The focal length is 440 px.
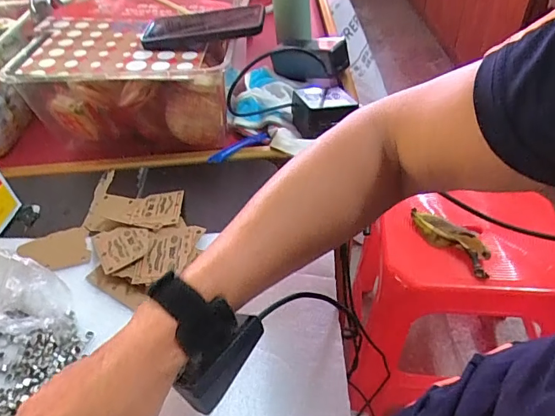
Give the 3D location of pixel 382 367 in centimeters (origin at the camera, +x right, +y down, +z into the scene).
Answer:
(21.3, 32.2, 90.2)

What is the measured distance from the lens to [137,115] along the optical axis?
2.076 feet

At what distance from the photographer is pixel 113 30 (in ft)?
2.15

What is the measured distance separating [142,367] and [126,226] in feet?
0.81

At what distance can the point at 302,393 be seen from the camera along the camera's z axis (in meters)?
0.34

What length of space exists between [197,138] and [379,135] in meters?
0.38

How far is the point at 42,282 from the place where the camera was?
371mm

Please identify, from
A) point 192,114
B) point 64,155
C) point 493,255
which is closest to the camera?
point 192,114

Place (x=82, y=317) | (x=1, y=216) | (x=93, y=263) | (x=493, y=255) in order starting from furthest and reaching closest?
(x=493, y=255) → (x=1, y=216) → (x=93, y=263) → (x=82, y=317)

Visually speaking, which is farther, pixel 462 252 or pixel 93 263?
pixel 462 252

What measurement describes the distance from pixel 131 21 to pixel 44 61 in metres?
0.16

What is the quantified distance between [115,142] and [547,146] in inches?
22.73

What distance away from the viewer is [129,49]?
0.60m

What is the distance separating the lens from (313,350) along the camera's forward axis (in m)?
0.37

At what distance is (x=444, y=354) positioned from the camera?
115.4cm

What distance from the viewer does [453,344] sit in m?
1.16

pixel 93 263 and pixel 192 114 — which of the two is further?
pixel 192 114

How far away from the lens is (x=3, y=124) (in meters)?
0.67

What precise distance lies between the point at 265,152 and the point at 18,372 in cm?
38.7

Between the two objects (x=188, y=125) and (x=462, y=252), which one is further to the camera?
(x=462, y=252)

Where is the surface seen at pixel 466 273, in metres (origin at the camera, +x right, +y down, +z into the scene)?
(0.314, 0.108, 0.742)

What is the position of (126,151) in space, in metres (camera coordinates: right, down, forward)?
(-0.231, -0.088, 0.669)

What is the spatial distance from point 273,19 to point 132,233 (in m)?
0.67
